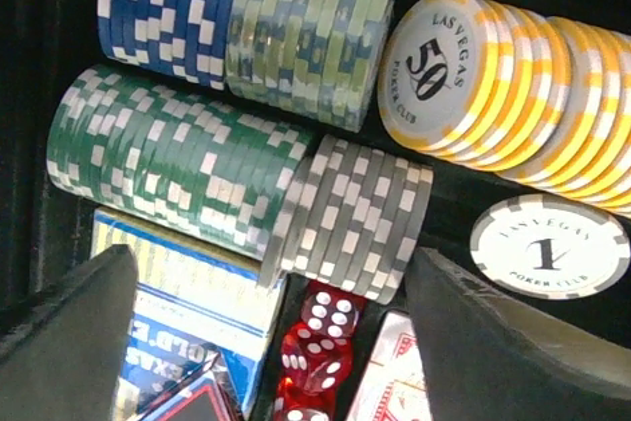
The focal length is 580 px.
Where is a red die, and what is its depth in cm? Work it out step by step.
Location: (315, 354)
Edge pixels: (281, 348), (347, 374)
Span in pixels = sqrt((347 - 281)^2 + (374 - 348)^2) = 71 px
Real span ≈ 2.3 cm
Depth = focal length * real span / span in pixels = 580 * 2.3 / 71 = 18.8 cm
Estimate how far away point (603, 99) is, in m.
0.12
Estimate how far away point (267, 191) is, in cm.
14.7
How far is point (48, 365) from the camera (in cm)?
9.5
